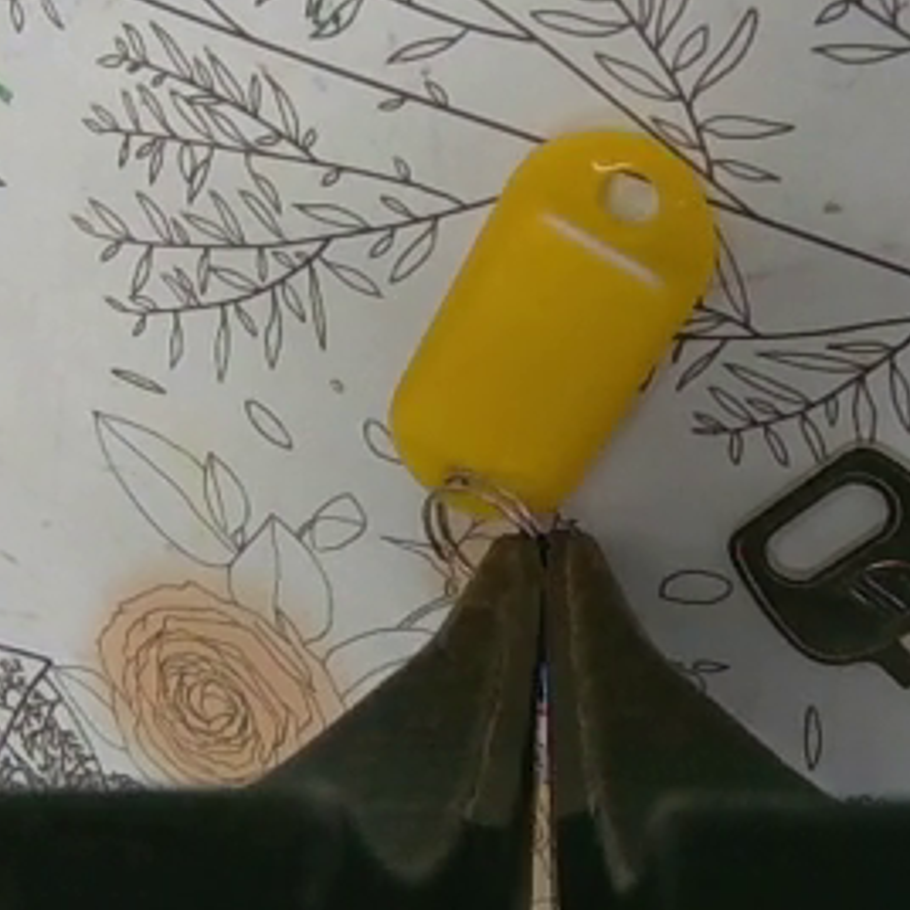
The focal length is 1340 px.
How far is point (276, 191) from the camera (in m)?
0.148
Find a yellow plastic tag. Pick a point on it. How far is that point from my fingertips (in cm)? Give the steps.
Where the fingertips would meet: pixel (545, 563), depth ≈ 14.9 cm
Yellow plastic tag: pixel (592, 266), depth ≈ 13.0 cm
Forward = object depth - fingertip depth = 13.0 - 14.9 = -1.9 cm
Right of the fingertips ≈ 0.5 cm
Down from the fingertips ≈ -3.1 cm
Straight-line distance = √(forward² + right² + down²) = √((-1.9)² + 0.5² + (-3.1)²) = 3.7 cm
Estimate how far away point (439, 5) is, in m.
0.132
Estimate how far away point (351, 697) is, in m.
0.174
